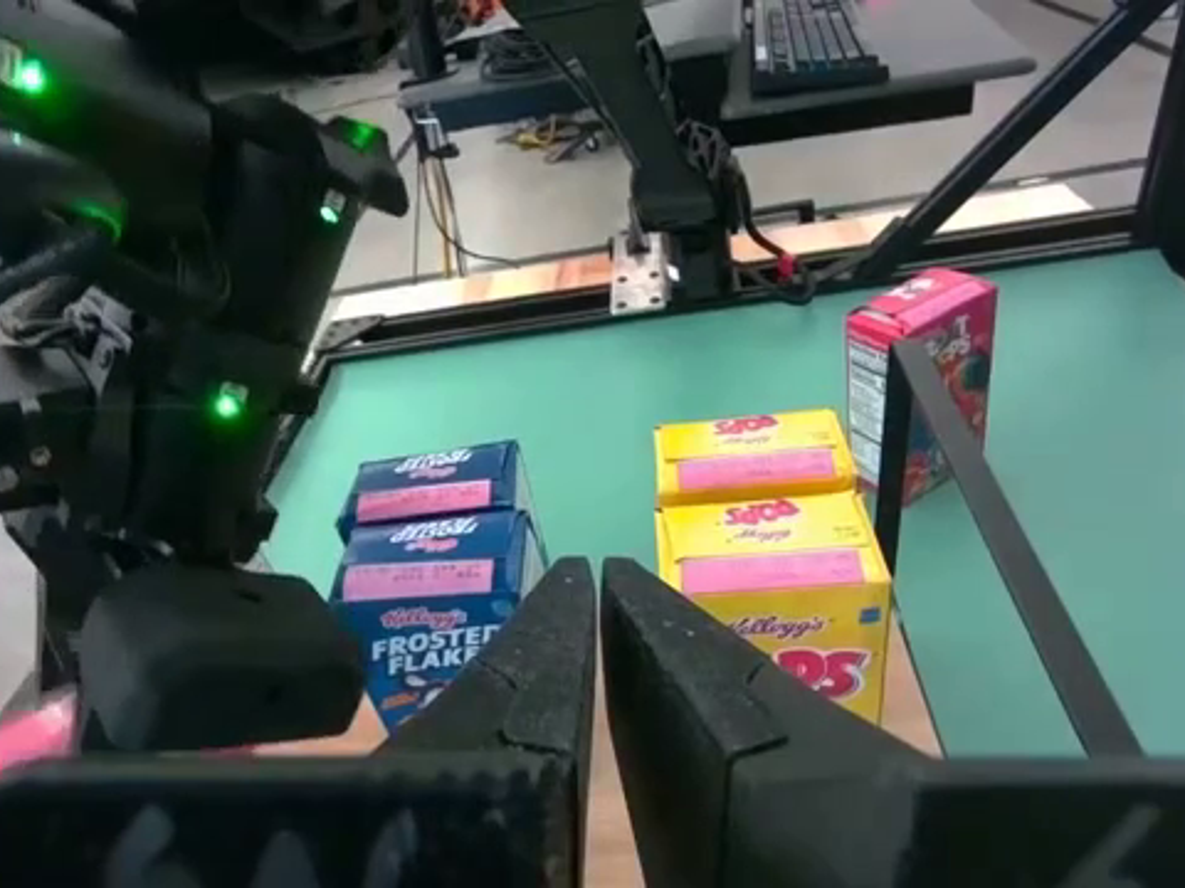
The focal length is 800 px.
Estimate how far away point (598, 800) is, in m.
0.330
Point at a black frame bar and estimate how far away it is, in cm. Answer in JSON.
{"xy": [919, 395], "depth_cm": 28.0}
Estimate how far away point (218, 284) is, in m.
0.201
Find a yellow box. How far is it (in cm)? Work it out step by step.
Location: (776, 455)
Edges: (656, 466), (848, 448)
Size in pixels = √((848 - 656)² + (466 - 448)²) = 193 px
True size ≈ 6.8 cm
Distance from the camera = focal length · true size / size in pixels = 800 · 6.8 / 193 = 28.2 cm
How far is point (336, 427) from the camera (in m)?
0.691
